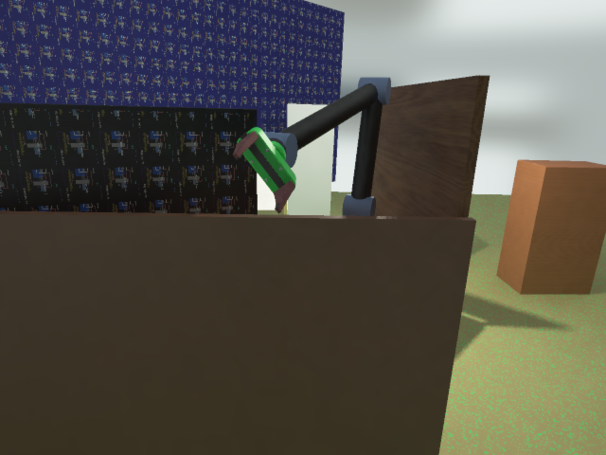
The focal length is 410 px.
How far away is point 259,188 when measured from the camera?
266.9cm

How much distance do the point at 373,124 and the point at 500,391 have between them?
1468 millimetres

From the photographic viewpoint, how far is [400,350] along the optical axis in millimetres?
828

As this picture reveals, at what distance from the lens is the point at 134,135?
0.826 metres

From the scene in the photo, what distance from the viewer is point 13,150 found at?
29.90 inches

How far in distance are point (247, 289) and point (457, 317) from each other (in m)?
0.422

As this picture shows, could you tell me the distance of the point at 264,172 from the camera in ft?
2.005

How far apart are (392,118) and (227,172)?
0.596 m

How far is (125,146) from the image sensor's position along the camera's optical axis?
82.5 cm

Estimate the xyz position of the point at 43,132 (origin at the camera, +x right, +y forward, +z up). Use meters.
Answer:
(-0.493, 0.768, 0.180)

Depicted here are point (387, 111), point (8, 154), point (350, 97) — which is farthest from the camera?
point (387, 111)

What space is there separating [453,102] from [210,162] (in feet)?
1.717

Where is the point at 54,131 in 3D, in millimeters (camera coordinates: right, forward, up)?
(-475, 774, 184)

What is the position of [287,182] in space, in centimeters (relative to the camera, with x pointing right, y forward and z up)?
(-2.4, 61.6, 6.8)

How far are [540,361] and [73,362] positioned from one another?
6.894 ft

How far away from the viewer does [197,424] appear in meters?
0.853

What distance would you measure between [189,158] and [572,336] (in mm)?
2376

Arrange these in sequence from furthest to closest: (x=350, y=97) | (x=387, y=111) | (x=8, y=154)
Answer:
1. (x=387, y=111)
2. (x=350, y=97)
3. (x=8, y=154)

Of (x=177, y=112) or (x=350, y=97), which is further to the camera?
(x=350, y=97)

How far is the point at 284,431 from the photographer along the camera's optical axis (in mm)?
872

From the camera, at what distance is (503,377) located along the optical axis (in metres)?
1.906

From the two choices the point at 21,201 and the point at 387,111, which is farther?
the point at 387,111
